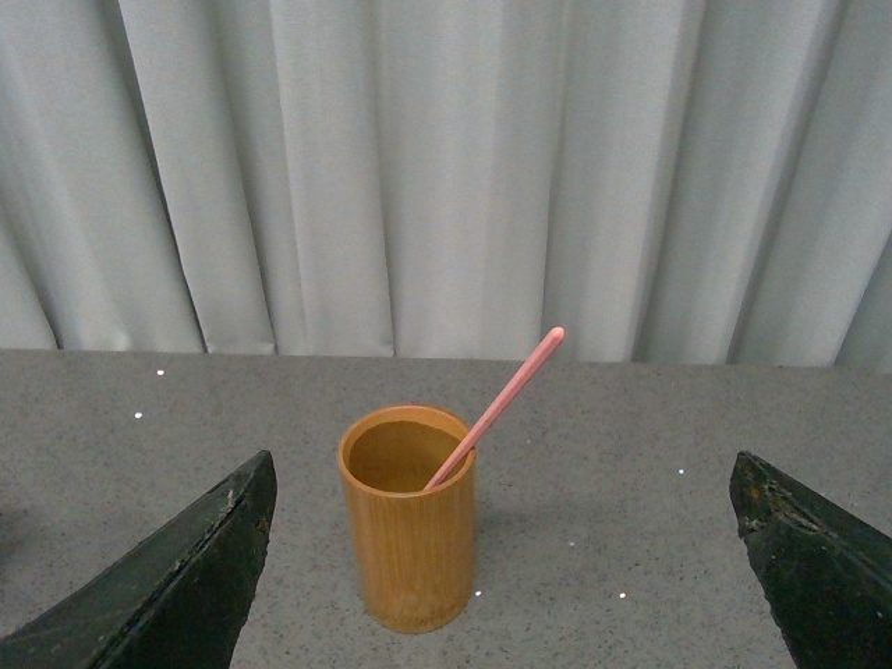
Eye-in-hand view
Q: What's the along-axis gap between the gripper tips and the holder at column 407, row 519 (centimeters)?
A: 13.6 centimeters
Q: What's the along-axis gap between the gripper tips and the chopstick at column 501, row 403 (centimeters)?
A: 16.7 centimeters
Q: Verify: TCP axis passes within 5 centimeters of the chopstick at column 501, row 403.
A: No
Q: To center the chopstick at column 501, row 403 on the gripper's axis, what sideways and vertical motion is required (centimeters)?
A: Right 2.1 centimeters and down 10.9 centimeters
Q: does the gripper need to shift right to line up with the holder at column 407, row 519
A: No
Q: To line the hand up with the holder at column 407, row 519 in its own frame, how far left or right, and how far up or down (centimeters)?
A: Left 2.9 centimeters and down 16.4 centimeters
